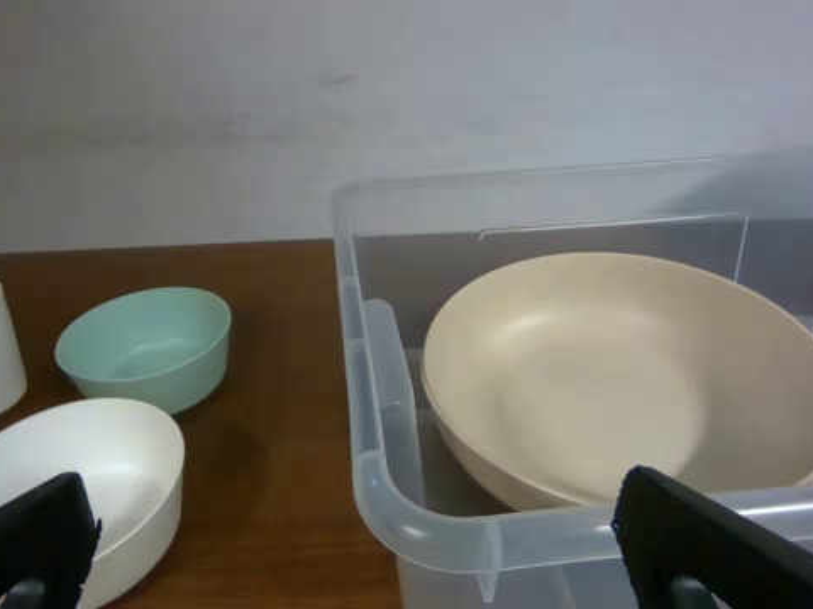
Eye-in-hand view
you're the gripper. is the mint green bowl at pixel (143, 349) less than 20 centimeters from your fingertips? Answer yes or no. No.
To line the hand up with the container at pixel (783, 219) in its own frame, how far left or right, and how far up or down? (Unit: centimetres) 29.6 centimeters to the right, 4.1 centimeters down.
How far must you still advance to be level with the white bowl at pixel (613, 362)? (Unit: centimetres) Approximately 23.1 centimeters.
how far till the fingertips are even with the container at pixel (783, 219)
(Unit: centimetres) Approximately 30.1 centimeters.
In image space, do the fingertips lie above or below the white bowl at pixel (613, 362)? Below.
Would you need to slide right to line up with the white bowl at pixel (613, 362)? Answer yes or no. Yes.
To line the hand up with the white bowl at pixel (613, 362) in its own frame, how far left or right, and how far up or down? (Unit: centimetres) 16.3 centimeters to the right, 11.6 centimeters down.
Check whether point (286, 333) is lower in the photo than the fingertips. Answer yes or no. No.
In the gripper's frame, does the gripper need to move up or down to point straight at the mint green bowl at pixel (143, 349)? Down.
